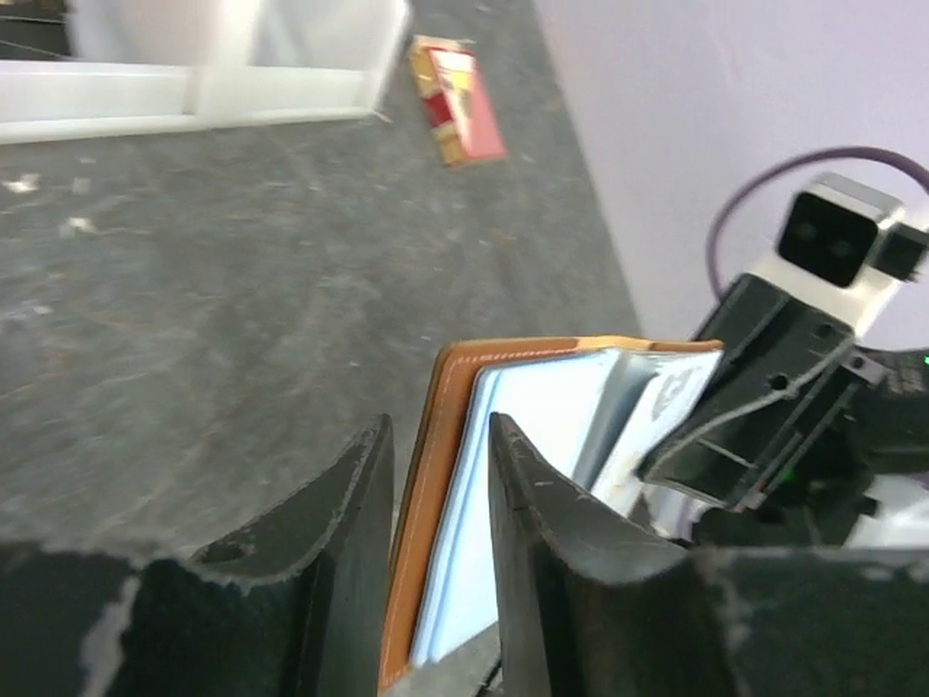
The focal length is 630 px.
The white bin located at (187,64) lies to the gripper's left.
Relative to the camera, the white bin sits at a depth of 27.1 centimeters.
